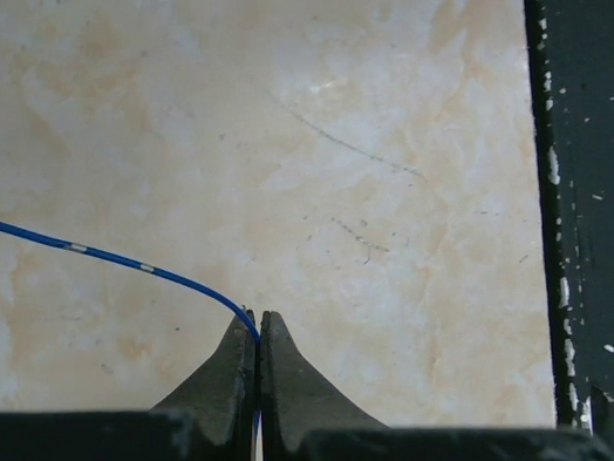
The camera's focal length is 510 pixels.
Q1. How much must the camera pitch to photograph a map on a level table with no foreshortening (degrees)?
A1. 12°

